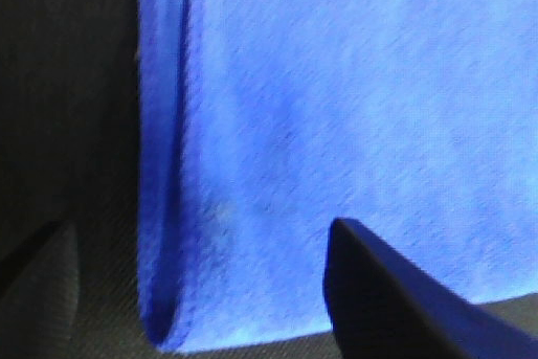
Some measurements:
forward distance from the fingertips along the tool axis to the towel at x=339, y=44: 6cm
the towel at x=339, y=44 side relative to gripper (left/right): right
the towel at x=339, y=44 vertical alignment error from the gripper axis, hand camera: up: 4cm
